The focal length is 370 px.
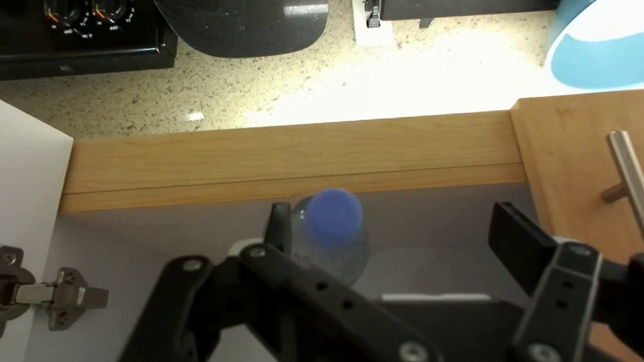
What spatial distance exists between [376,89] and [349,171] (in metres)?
0.397

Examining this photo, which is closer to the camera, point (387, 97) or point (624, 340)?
point (624, 340)

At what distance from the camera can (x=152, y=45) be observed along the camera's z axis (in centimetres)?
57.4

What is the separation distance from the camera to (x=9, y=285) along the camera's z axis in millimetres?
250

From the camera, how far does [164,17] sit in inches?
22.15

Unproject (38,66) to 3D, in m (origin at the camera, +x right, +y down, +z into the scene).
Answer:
(-0.459, -0.185, 0.595)

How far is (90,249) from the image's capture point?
1.115 ft

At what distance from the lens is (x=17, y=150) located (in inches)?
10.54

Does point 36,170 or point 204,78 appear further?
point 204,78

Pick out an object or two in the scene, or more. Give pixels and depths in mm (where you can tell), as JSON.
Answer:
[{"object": "open cabinet door", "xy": [25, 201], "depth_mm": 269}, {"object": "blue cap", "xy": [334, 215]}, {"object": "handle", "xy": [626, 173], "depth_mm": 248}]

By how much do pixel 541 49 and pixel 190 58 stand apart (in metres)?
0.646

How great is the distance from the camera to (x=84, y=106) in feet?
2.157

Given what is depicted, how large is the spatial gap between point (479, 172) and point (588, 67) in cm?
49.0

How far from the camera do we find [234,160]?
313 mm

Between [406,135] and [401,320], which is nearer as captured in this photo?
[401,320]

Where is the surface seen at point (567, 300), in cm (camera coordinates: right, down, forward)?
(5.8, 2.8, 8.8)

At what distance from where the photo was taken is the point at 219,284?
0.109 metres
